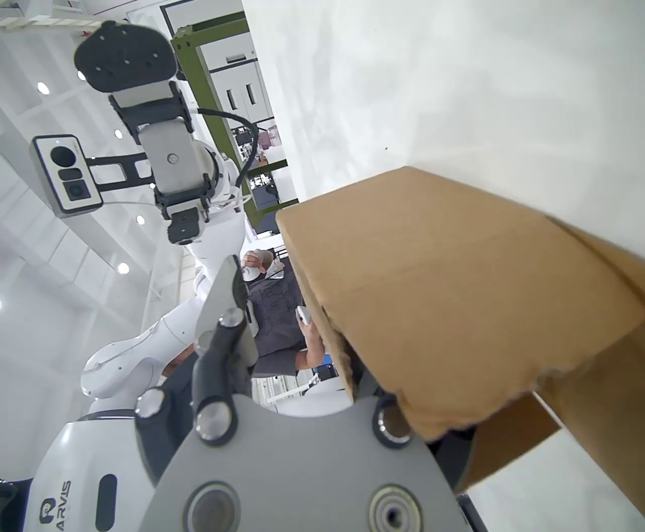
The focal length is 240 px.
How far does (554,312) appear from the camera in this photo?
0.171 feet

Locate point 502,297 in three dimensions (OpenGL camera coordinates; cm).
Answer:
(4.8, -1.2, -5.8)

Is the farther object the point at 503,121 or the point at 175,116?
the point at 175,116

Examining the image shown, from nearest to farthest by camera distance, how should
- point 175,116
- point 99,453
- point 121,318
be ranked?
point 175,116, point 99,453, point 121,318

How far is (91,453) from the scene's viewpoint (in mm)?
313

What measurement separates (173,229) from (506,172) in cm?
18.1

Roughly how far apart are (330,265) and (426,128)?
8.3 centimetres

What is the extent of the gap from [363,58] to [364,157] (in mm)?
63

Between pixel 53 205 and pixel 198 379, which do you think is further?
pixel 53 205

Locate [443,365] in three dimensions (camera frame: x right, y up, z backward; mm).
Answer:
(30, -26, -53)

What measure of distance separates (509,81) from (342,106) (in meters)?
0.134

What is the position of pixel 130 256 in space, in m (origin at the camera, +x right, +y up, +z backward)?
(-3.904, -0.147, -4.972)

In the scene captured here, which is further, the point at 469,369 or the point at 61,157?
the point at 61,157

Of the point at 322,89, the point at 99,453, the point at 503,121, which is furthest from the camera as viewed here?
the point at 99,453

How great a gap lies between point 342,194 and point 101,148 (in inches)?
272.61

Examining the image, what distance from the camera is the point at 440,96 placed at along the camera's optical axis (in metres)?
0.093

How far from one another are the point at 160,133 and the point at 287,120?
24.9cm

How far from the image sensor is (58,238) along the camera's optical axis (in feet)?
12.069

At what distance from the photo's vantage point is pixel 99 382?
439 mm

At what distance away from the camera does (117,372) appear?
455 millimetres

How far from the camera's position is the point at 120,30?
121mm

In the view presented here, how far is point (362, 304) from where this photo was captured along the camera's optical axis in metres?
0.062

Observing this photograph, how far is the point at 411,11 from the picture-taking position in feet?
0.288
